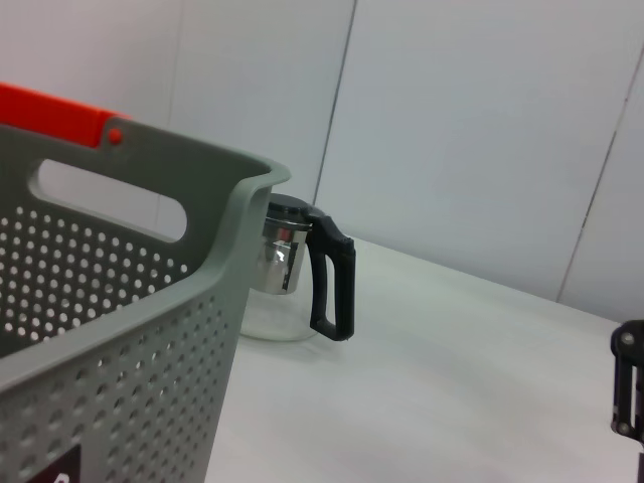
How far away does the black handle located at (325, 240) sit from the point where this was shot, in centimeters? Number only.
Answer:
52.6
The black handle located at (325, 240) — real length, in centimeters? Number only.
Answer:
11.1
